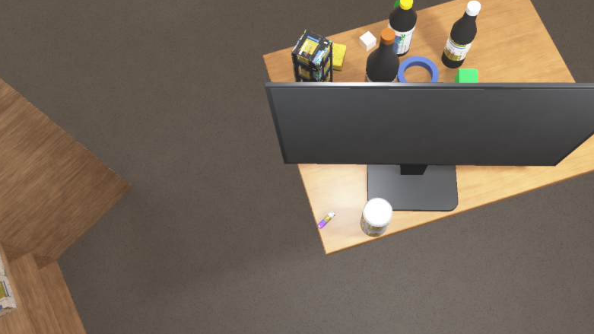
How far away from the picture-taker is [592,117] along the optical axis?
0.926 m

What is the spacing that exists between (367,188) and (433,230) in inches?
40.03

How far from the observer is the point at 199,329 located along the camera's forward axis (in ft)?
6.991

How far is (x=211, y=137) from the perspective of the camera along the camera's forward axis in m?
2.406

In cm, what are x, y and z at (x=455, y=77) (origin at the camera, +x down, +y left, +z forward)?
(-23.5, -41.8, 137.3)

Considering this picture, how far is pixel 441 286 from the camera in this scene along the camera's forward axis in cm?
212.3

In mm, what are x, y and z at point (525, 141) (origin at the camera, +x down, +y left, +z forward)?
(-50, -459, 1043)

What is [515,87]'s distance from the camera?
834 mm

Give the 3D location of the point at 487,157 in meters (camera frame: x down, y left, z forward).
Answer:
(-0.020, -0.415, 1.136)

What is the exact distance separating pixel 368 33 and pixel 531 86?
0.650 metres

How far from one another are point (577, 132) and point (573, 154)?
341 millimetres

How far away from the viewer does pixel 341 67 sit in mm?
1406

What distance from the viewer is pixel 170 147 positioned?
94.55 inches

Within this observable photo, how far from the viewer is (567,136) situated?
1.011 metres

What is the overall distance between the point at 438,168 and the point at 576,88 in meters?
0.493

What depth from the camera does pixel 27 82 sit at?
8.410ft

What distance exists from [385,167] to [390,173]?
2.0cm

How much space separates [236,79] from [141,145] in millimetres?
534
